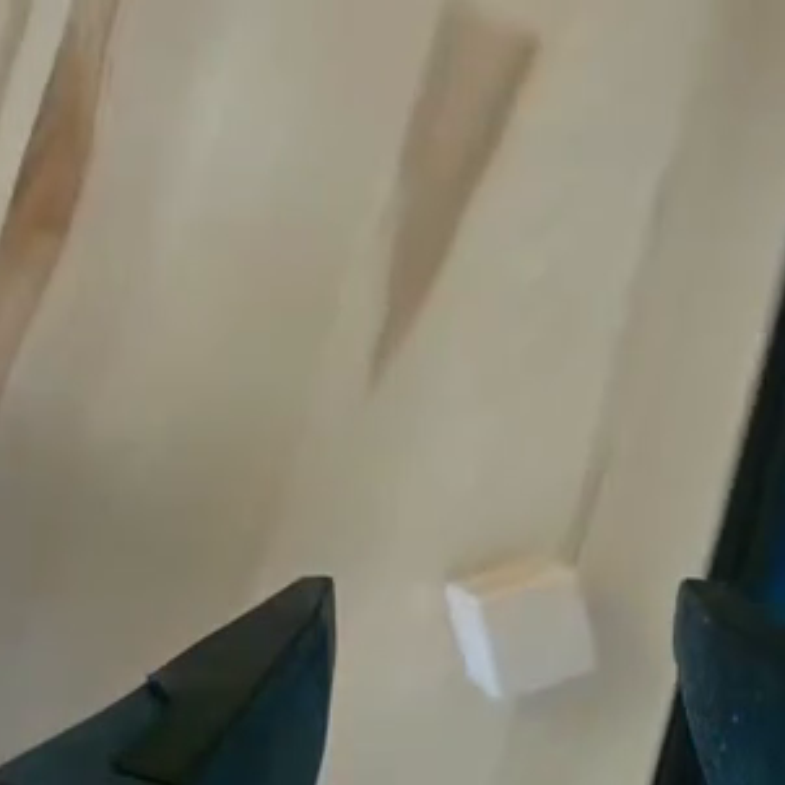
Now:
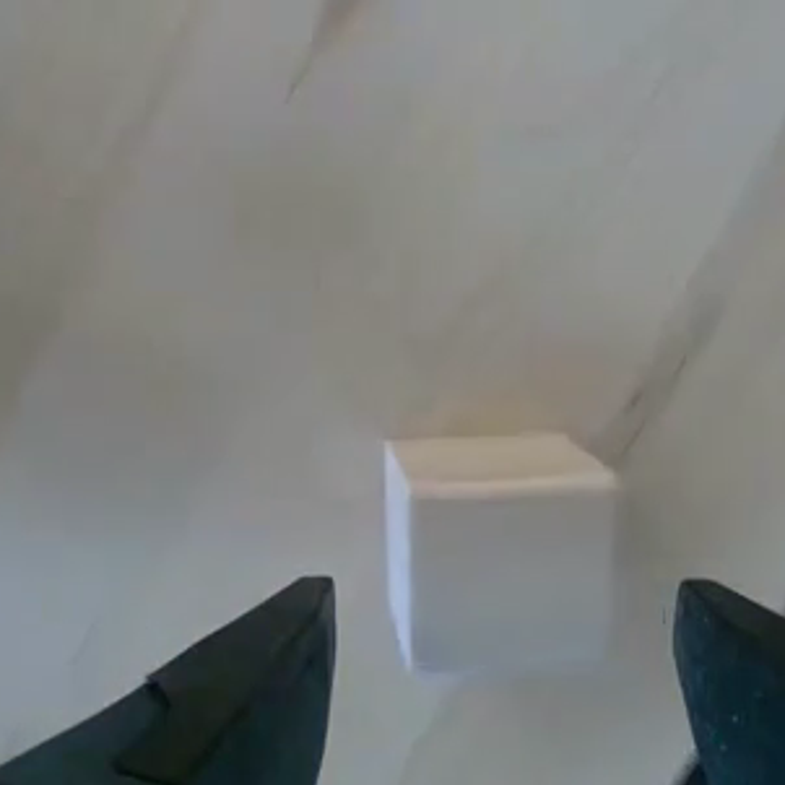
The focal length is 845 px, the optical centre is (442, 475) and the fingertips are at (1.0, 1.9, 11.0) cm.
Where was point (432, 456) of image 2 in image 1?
[480, 582]
